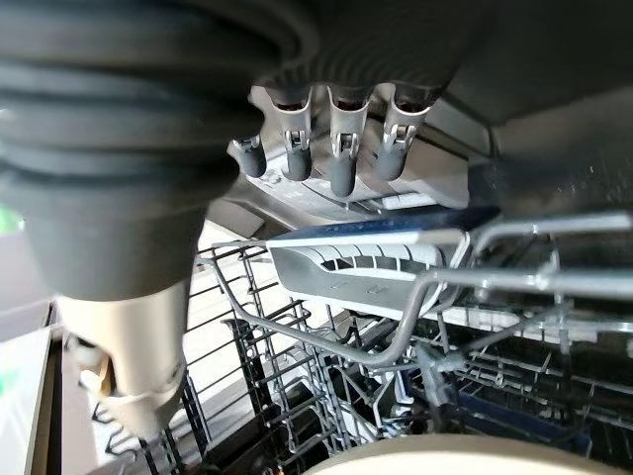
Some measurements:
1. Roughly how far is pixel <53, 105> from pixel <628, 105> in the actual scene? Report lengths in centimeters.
Roughly 21.8 centimeters
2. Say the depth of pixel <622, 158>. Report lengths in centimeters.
Roughly 16.3 centimeters
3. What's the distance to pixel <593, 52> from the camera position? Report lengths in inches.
Roughly 4.9 inches
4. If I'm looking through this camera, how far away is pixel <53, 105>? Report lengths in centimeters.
Roughly 4.5 centimeters
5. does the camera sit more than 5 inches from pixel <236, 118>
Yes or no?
No
